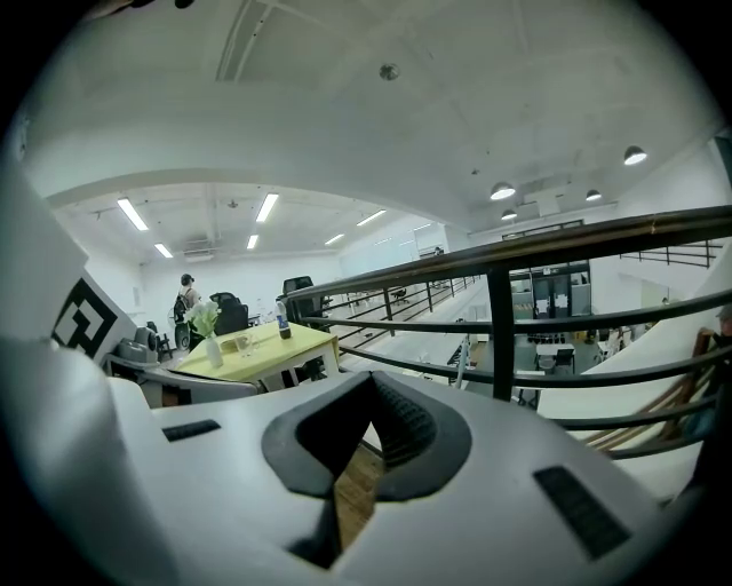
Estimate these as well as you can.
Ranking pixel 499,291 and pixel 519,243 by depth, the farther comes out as pixel 499,291.
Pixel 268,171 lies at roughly 1.35 meters from the camera.
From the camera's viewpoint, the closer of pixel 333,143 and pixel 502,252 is pixel 502,252.
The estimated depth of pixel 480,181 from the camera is 3.41 meters.
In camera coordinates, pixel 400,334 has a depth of 2.53 meters.
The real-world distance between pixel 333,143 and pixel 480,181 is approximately 3.66 meters.
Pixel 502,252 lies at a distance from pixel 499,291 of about 0.11 meters.
